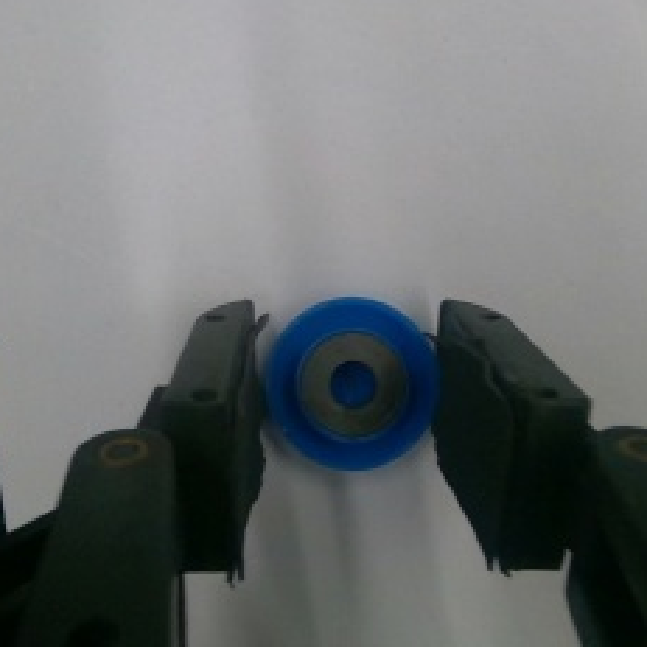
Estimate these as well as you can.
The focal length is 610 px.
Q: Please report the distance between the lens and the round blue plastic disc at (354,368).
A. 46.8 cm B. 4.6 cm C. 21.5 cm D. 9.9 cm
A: D. 9.9 cm
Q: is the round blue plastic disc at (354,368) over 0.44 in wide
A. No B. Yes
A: B. Yes
